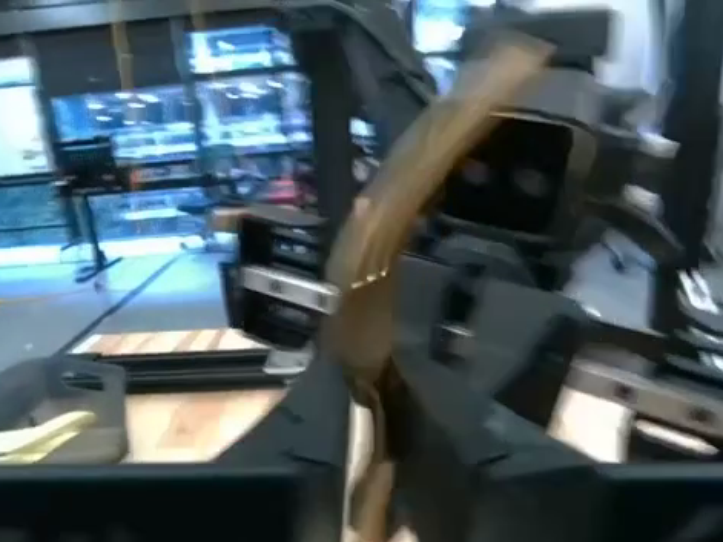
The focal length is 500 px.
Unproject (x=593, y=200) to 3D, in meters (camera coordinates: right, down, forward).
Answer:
(0.076, -0.023, 0.170)

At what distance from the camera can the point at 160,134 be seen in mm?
4031

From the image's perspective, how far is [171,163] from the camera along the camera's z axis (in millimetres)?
4084

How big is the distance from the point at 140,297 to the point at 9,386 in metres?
3.24

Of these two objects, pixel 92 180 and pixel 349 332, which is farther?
pixel 92 180

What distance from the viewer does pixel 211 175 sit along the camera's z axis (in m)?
4.13

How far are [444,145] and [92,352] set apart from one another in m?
0.73

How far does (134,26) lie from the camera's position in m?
3.82

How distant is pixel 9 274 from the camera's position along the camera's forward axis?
4036mm

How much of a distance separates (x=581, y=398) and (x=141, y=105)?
4269 millimetres

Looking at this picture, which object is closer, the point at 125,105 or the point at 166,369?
the point at 166,369

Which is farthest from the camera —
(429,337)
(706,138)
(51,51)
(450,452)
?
(51,51)

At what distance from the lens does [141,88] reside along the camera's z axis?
154.74 inches

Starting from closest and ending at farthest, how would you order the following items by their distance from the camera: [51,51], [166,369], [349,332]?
[349,332] < [166,369] < [51,51]

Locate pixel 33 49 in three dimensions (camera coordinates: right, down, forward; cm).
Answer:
(-261.9, -176.5, 375.7)

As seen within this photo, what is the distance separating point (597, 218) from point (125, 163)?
4.46 meters

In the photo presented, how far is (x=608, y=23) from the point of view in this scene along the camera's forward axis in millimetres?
205

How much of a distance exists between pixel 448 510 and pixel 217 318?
9.984ft

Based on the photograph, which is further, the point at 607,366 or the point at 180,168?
the point at 180,168

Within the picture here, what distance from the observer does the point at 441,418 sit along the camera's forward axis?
72 mm

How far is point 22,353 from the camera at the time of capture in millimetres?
2710

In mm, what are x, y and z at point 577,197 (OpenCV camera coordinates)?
(69, -23, 165)

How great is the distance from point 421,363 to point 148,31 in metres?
4.55
